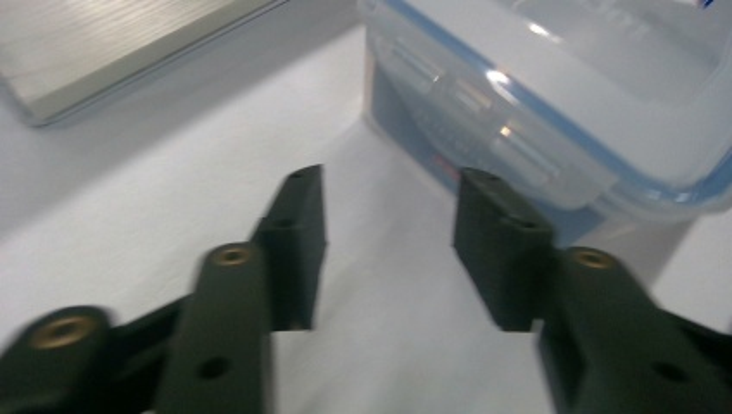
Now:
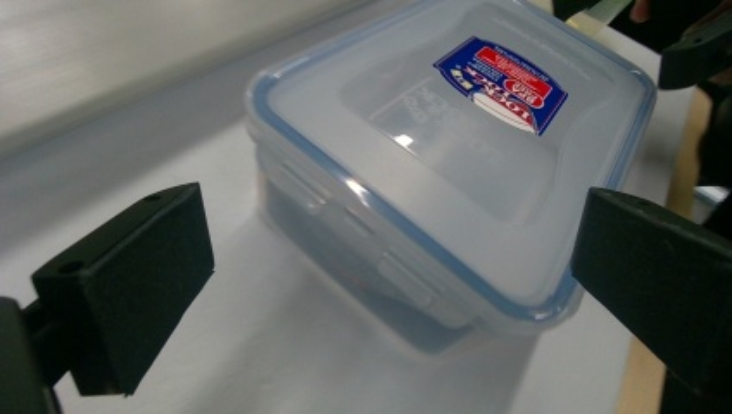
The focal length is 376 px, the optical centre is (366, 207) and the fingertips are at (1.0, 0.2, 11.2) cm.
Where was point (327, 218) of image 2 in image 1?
[438, 97]
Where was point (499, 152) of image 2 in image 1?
[655, 34]
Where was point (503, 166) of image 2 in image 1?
[658, 48]
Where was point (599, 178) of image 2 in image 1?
out of view
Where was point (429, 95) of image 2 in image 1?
out of view
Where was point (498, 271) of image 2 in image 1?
[633, 148]
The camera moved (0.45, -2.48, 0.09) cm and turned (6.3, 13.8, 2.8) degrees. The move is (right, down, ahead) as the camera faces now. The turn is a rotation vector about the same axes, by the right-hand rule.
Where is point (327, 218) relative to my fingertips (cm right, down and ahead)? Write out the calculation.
In image 1: (438, 97)
Lens distortion: small
With the camera's turn undone = (438, 97) rotated by (-6.3, -13.8, -2.8) degrees = (342, 141)
Parallax in y = 141 - 218 = -77 px
Pixels from centre = 141 - 207 = -66 px
Depth = (focal length × move down - pixels from centre × move ahead) / parallax = (376 × (-2.48) - (-66) × 0.09) / (-77) = (-932.48 - (-5.94)) / (-77) = -926.54 / (-77) = 12.0 cm
Right of the camera = (x - centre x) × depth / focal length = (327 - 366) × 12.0 / 376 = -1.2 cm
Down from the camera = (y - centre y) × depth / focal length = (218 - 207) × 12.0 / 376 = 0.4 cm
From the fingertips = (right, down, depth) - fingertips = (-1.2, 0.4, 12.0) - (1.0, 0.2, 11.2) = (-2.2, 0.2, 0.8) cm
Would the fingertips close on that exact spot? maybe
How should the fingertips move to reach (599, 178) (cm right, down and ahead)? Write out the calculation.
In image 1: out of view, so can't triangulate
Estimated depth ≈ 14.2 cm
Right of the camera = (x - centre x) × depth / focal length = (599 - 366) × 14.2 / 376 = 8.8 cm
Down from the camera = (y - centre y) × depth / focal length = (178 - 207) × 14.2 / 376 = -1.1 cm
From the fingertips = (right, down, depth) - fingertips = (8.8, -1.1, 14.2) - (1.0, 0.2, 11.2) = (7.8, -1.3, 3.0) cm
Would the fingertips close on that exact spot? no
